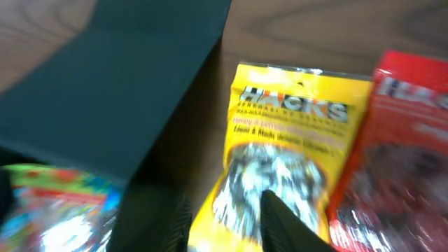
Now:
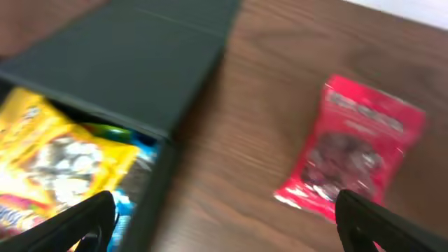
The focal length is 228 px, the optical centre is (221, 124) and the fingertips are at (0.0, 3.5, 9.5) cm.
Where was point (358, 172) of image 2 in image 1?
[444, 208]
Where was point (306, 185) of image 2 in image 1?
[349, 233]
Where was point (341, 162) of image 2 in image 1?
[411, 193]
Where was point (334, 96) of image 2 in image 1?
[392, 85]
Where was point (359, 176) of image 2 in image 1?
[446, 214]
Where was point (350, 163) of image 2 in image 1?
[428, 194]
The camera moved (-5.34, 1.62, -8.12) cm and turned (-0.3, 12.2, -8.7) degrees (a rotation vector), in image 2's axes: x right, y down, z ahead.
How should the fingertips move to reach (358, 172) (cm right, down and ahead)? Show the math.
In image 1: (444, 208)
Lens distortion: small
With the camera's turn undone = (444, 208) rotated by (0.3, -12.2, 8.7) degrees = (352, 219)
Shift in y = 219 − 172 = 47 px
Pixels from centre = 219 − 124 = 95 px
Depth = (focal length × move down − pixels from centre × move ahead) ÷ shift = (228 × 1.62 − 95 × (-8.12)) ÷ 47 = (369.36 − (-771.4)) ÷ 47 = 1140.76 ÷ 47 = 24.3 cm
Right of the camera ≈ 14.8 cm
Down from the camera ≈ 5.1 cm
Offset = (right, down, depth) − fingertips = (14.8, 5.1, 24.3) − (0.0, 3.5, 9.5) = (14.8, 1.6, 14.8) cm
Between the fingers? no
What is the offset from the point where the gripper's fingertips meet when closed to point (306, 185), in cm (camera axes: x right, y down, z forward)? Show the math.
In image 1: (349, 233)
Lens distortion: small
With the camera's turn undone = (349, 233) rotated by (0.3, -12.2, 8.7) degrees = (275, 236)
Shift in y = 236 − 185 = 51 px
Pixels from centre = 236 − 124 = 112 px
Depth = (focal length × move down − pixels from centre × move ahead) ÷ shift = (228 × 1.62 − 112 × (-8.12)) ÷ 51 = (369.36 − (-909.44)) ÷ 51 = 1278.8 ÷ 51 = 25.1 cm
Right of the camera = (x − centre x) × depth ÷ focal length = (306 − 221) × 25.1 ÷ 228 = 9.4 cm
Down from the camera = (y − centre y) × depth ÷ focal length = (185 − 124) × 25.1 ÷ 228 = 6.7 cm
Offset = (right, down, depth) − fingertips = (9.4, 6.7, 25.1) − (0.0, 3.5, 9.5) = (9.4, 3.2, 15.6) cm
Between the fingers? no
